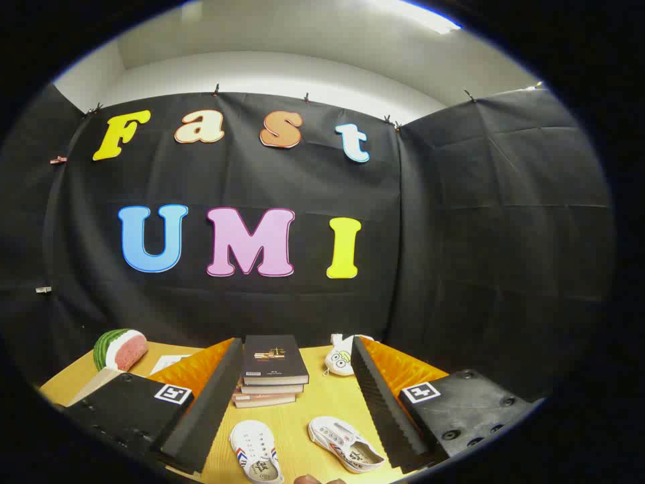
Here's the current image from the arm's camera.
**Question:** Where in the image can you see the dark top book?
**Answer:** column 273, row 359

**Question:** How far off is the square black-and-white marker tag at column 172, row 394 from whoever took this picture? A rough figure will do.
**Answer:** ~0.05 m

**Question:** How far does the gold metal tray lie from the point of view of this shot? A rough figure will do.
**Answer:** can't see any gold metal tray

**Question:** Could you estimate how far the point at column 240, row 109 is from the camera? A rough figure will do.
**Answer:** ~0.81 m

